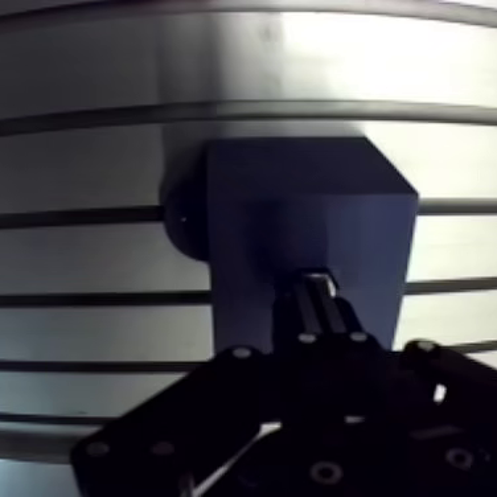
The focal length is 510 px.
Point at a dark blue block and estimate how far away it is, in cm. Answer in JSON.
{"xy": [309, 197], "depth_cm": 16.8}
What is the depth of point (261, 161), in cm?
19.8
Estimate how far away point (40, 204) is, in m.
0.243
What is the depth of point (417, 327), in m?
0.284
